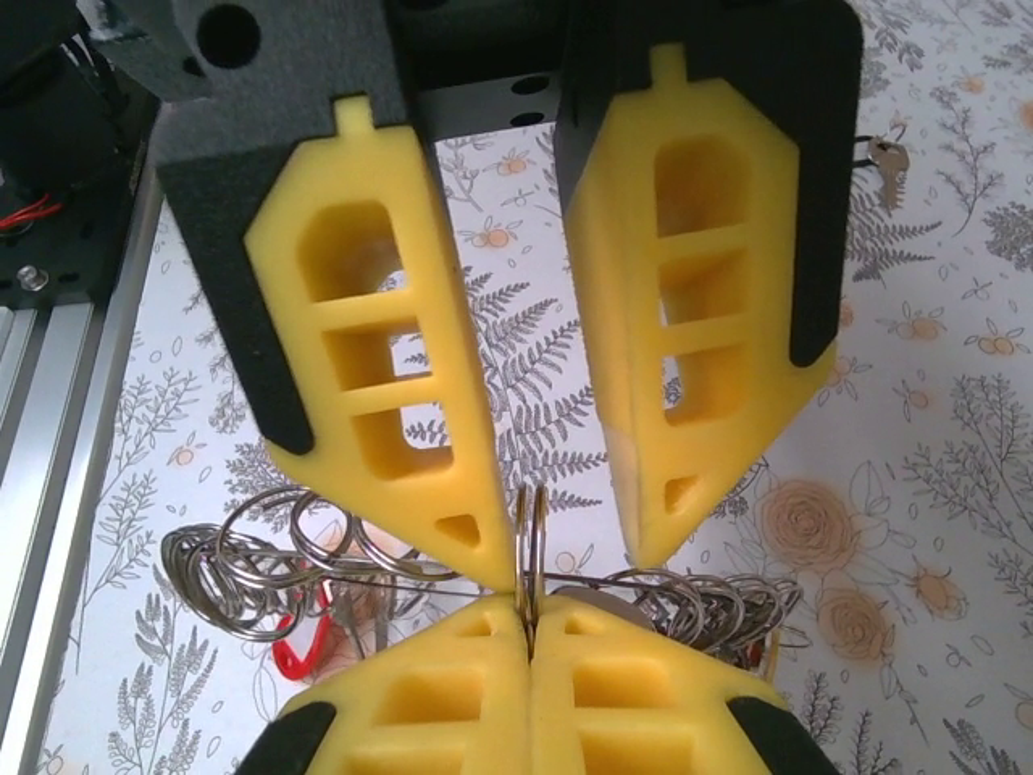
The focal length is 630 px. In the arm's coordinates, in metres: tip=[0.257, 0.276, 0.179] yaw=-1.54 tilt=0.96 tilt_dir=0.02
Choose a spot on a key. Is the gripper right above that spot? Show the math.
Key: pixel (891, 157)
Spot straight below the gripper: (522, 702)
Offset right in the image ≈ 0.226 m
Offset up in the image ≈ 0.286 m
Image right, in the arm's axes = (cos(yaw), sin(yaw)) = (cos(-1.54), sin(-1.54)) = (0.031, -1.000)
Image up, in the arm's axes = (-sin(yaw), cos(yaw)) = (1.000, 0.031)
Move = offset right * image right + offset up * image up = 0.226 * (0.031, -1.000) + 0.286 * (1.000, 0.031) = (0.293, -0.217) m
New position = tip + move = (0.257, 0.276) + (0.293, -0.217) = (0.550, 0.059) m
Distance to move = sqrt(0.293^2 + (-0.217)^2) = 0.365 m
Lined up (within 0.02 m)? 0.365 >= 0.02, so no
